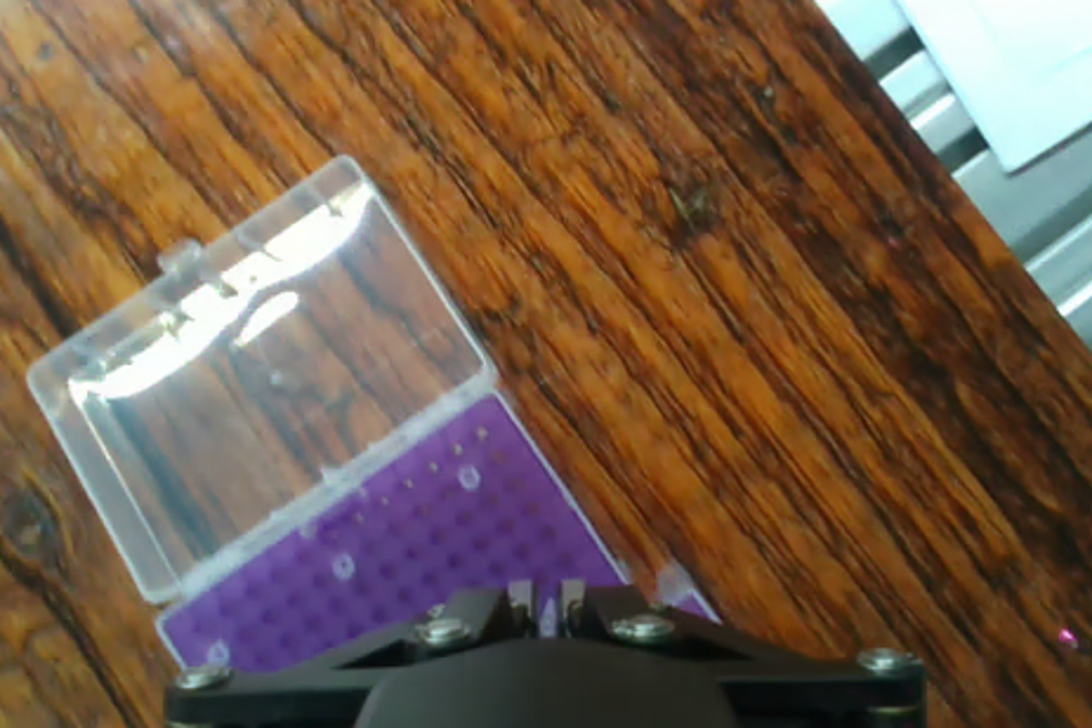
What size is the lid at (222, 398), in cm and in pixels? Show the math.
Real size ~ 12.7 cm
Edges: (85, 490), (422, 265)
Size in the image = sqrt((422 - 85)**2 + (490 - 265)**2) = 405 px
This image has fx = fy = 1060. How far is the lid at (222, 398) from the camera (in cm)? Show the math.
Depth = focal length * real size / size in the image = 1060 * 12.7 / 405 = 33.2 cm
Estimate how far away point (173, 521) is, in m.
0.357
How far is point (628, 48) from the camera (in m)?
0.362
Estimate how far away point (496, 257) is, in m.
0.362
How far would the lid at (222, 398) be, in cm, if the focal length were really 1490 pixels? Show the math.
Depth = focal length * real size / size in the image = 1490 * 12.7 / 405 = 46.7 cm
